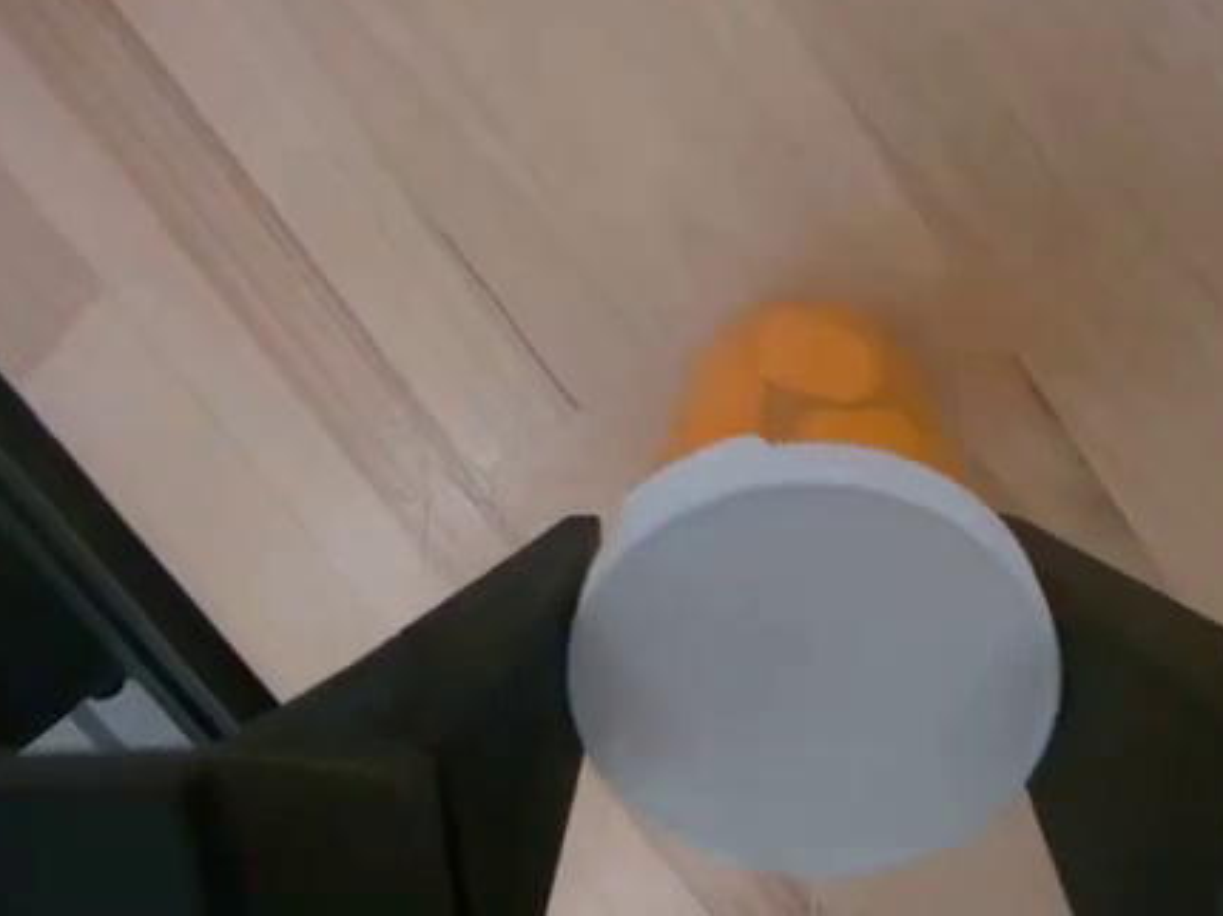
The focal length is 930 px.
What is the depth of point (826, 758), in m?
0.089
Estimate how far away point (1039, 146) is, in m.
0.123
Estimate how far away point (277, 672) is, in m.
0.215
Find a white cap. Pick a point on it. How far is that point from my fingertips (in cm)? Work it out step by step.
Where the fingertips would meet: at (805, 563), depth ≈ 10.9 cm
White cap: at (817, 661), depth ≈ 8.5 cm
Ahead = object depth - fingertip depth = 8.5 - 10.9 = -2.4 cm
Right of the fingertips ≈ -0.1 cm
Down from the fingertips ≈ 0.5 cm
Distance = √(ahead² + right² + down²) = √((-2.4)² + (-0.1)² + 0.5²) = 2.5 cm
